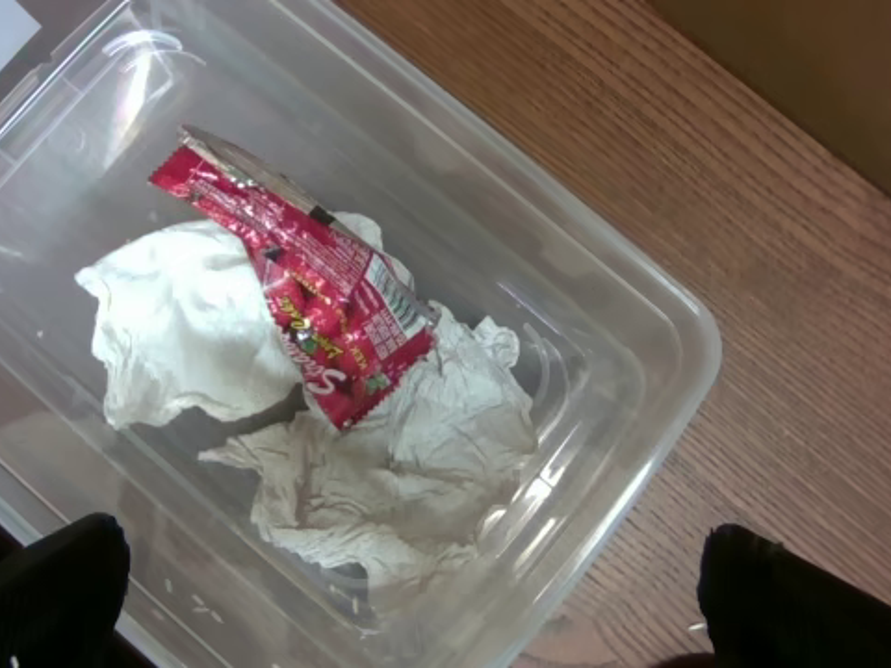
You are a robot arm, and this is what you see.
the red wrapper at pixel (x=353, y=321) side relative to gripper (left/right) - Left
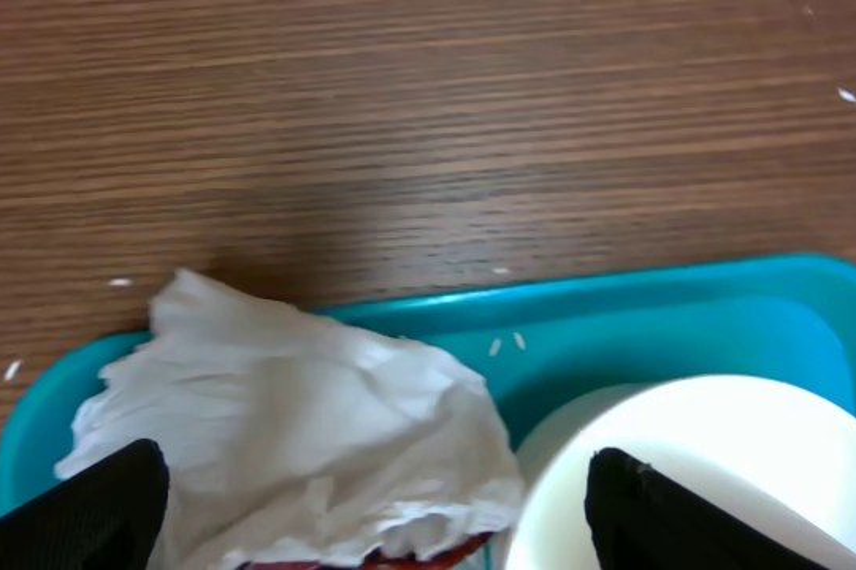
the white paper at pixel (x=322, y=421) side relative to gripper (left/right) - Left
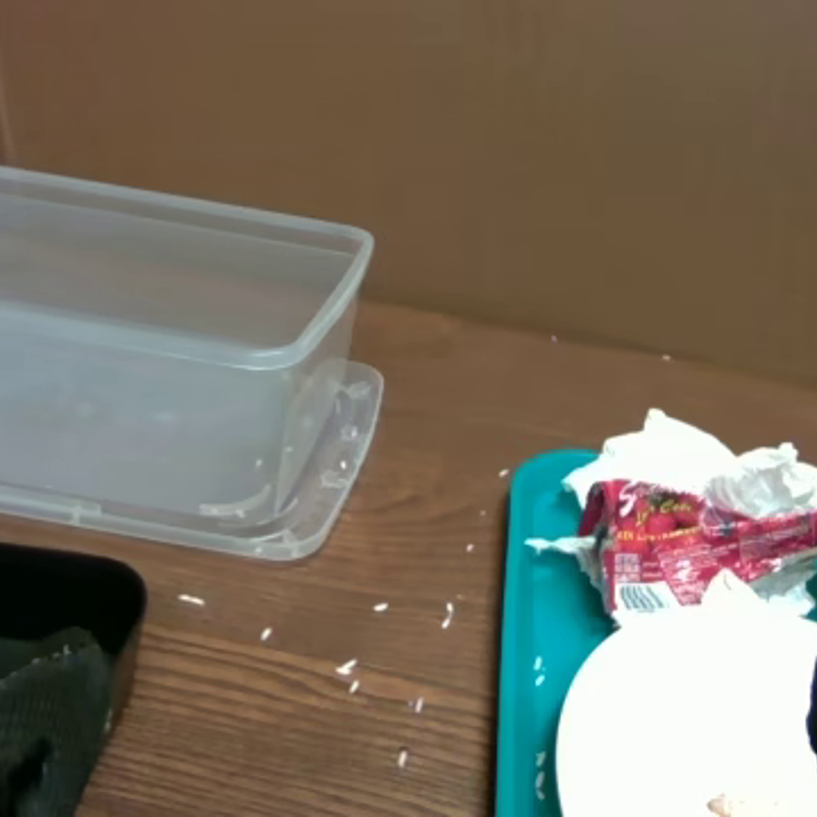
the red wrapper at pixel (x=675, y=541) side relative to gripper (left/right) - Right
